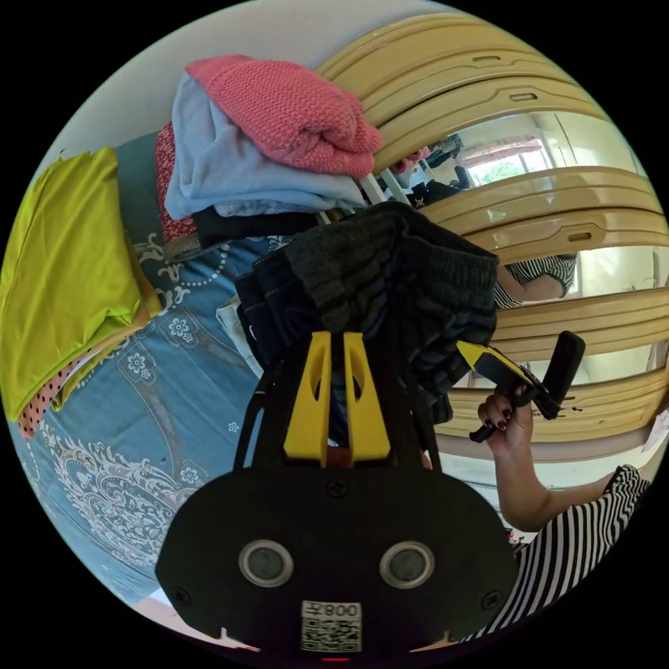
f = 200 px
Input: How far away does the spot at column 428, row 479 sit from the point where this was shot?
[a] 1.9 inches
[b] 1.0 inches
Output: [a]
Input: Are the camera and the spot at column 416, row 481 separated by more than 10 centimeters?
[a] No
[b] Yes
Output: [a]
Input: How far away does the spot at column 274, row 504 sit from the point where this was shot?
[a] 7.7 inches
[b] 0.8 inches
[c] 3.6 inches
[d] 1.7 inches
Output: [d]
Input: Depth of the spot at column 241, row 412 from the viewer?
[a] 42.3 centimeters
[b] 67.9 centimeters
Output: [a]
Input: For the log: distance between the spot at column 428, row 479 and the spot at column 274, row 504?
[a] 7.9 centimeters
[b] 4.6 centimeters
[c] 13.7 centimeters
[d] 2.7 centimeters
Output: [b]
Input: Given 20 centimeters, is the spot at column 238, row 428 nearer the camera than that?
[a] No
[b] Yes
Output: [a]
